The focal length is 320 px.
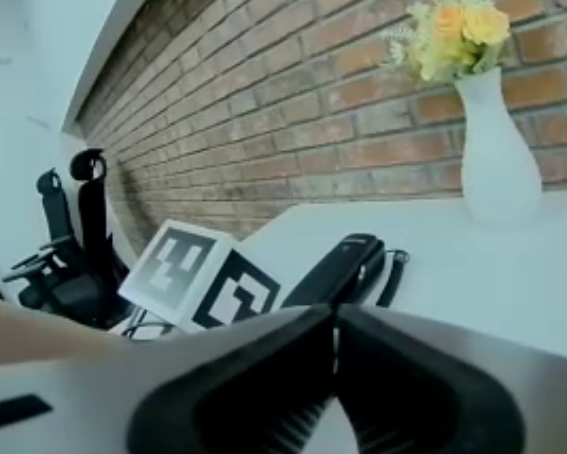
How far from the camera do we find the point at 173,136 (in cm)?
110.4

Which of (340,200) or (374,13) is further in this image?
(340,200)

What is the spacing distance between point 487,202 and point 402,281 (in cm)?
14.4

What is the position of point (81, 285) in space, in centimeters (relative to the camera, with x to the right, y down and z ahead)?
(-114.7, 37.1, 179.1)

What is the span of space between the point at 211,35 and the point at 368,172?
0.52 meters

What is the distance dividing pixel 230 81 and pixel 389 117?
436 millimetres

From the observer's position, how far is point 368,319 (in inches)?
4.06

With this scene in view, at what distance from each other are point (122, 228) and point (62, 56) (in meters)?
1.39

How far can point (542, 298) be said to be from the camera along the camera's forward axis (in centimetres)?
25.5

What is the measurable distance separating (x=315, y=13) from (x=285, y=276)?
453mm

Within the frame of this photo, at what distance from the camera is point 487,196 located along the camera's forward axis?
34.2cm

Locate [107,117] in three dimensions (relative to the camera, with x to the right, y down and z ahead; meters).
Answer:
(-0.977, -0.543, 1.614)

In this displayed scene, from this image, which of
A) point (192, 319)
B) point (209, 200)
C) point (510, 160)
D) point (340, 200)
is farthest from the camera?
point (209, 200)

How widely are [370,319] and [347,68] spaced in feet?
1.64

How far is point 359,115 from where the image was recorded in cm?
52.9

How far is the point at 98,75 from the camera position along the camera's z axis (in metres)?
1.46

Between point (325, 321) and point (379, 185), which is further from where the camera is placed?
point (379, 185)

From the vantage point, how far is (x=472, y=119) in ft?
1.05

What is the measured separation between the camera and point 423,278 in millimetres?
371

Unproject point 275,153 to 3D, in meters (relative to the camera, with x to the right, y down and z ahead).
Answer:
(-0.023, -0.171, 0.749)

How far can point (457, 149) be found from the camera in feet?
1.43

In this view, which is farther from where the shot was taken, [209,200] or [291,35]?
[209,200]

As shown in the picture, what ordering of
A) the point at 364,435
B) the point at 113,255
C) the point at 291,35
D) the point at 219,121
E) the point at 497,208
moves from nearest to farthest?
the point at 364,435
the point at 497,208
the point at 291,35
the point at 219,121
the point at 113,255
